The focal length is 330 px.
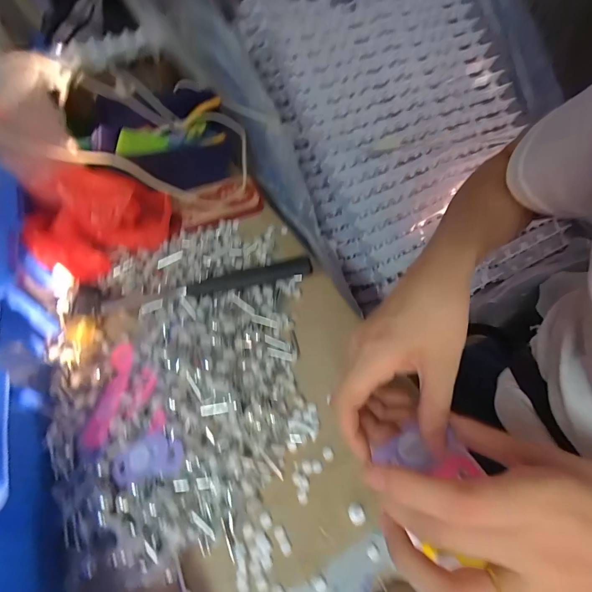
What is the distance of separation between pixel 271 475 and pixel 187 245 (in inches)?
10.66

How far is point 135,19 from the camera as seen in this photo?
51.5 cm

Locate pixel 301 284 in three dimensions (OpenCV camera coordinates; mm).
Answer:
(5, -12, 348)

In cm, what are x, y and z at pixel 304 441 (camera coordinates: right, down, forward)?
(0.7, 11.7, 26.7)

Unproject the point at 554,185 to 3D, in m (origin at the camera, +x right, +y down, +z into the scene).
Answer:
(0.186, -0.080, 0.239)

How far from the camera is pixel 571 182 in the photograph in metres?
0.229

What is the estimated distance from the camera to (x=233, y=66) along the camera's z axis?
1.697 ft

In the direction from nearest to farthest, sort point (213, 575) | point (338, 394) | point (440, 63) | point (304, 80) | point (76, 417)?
point (338, 394) < point (213, 575) < point (76, 417) < point (304, 80) < point (440, 63)

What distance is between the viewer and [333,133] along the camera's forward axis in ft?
2.042

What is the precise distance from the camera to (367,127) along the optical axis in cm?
64.5

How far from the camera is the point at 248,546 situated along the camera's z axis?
0.233 meters

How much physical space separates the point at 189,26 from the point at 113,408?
517 millimetres

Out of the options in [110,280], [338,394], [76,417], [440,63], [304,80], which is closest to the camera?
[338,394]

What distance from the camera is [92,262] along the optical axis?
36.7cm

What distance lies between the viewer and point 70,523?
9.46 inches

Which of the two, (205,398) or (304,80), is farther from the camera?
(304,80)

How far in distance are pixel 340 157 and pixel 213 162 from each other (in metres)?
0.273

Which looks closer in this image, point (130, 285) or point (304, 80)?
point (130, 285)

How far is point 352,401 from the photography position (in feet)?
0.643

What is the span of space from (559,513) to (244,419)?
7.72 inches

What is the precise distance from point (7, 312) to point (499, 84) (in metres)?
0.958

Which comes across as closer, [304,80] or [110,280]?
[110,280]

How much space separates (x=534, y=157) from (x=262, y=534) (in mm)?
344
